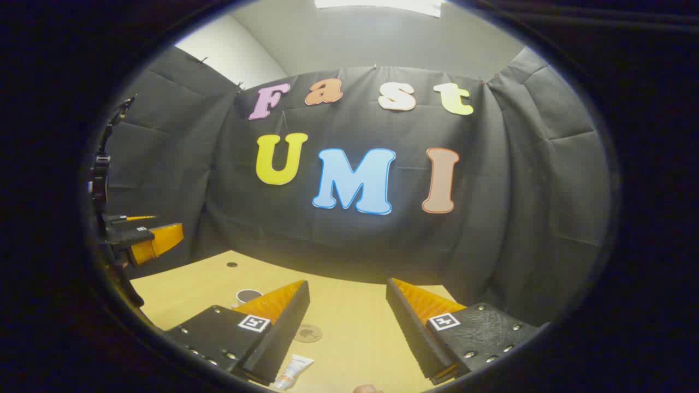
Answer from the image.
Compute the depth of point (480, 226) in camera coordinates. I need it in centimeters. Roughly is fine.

58 centimetres.

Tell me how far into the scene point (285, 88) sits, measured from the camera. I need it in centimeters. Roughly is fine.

86 centimetres.

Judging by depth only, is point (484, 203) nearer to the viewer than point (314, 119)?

Yep.

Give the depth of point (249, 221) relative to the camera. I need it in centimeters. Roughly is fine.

84 centimetres.

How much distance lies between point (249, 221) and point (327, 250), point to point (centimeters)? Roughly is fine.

48 centimetres.

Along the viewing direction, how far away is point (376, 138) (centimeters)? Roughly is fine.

73 centimetres.

